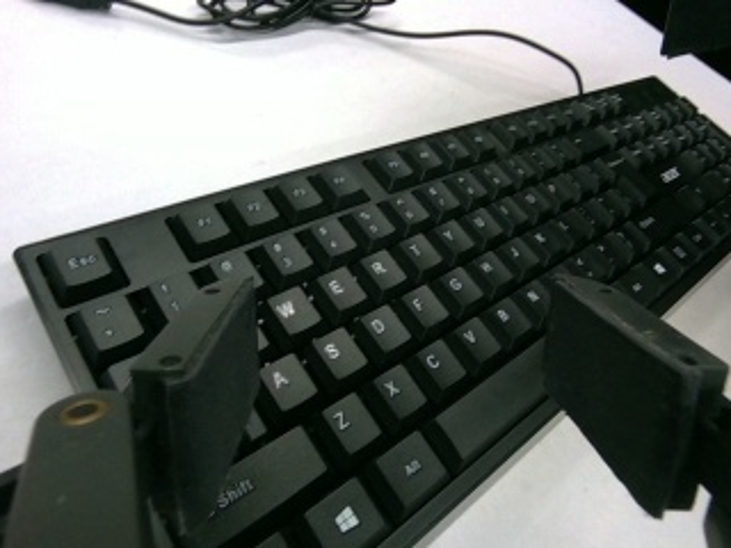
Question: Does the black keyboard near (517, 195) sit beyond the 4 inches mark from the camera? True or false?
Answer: true

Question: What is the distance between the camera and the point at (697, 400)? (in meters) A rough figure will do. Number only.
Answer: 0.07

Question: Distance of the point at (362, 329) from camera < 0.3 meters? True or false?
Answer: true

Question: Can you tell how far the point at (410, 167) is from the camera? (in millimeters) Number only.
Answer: 212

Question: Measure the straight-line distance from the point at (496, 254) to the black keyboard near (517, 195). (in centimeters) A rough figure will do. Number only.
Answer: 4

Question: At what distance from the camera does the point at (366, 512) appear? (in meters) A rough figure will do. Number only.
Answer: 0.13

